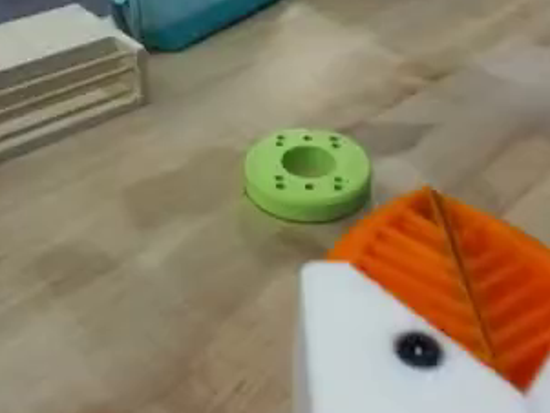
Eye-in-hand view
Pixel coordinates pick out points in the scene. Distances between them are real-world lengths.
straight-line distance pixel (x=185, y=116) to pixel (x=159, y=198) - 0.11 metres
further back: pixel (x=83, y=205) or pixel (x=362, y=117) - pixel (x=362, y=117)
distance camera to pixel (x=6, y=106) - 0.49 metres
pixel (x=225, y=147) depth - 0.51 metres
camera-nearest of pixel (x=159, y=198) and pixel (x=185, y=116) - pixel (x=159, y=198)
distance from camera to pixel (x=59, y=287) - 0.39 metres
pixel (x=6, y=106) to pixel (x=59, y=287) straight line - 0.17 metres
